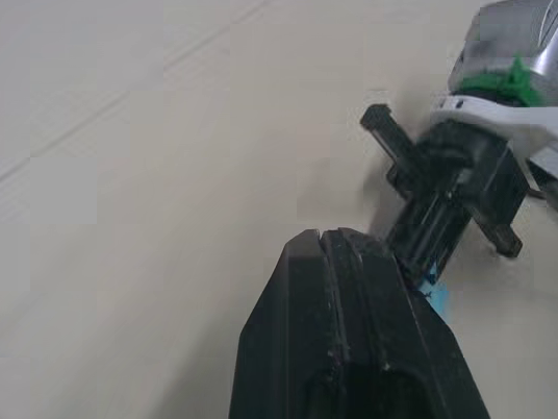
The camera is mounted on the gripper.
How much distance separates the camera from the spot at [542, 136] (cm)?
15.4 centimetres or so.

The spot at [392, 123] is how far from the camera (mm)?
195 millimetres or so.

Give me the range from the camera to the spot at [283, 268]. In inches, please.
The camera is 2.9 inches from the spot at [283, 268].

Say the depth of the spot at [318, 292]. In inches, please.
The spot at [318, 292] sits about 2.6 inches away.

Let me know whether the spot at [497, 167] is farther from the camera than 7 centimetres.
Yes

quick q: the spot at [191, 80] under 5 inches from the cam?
No

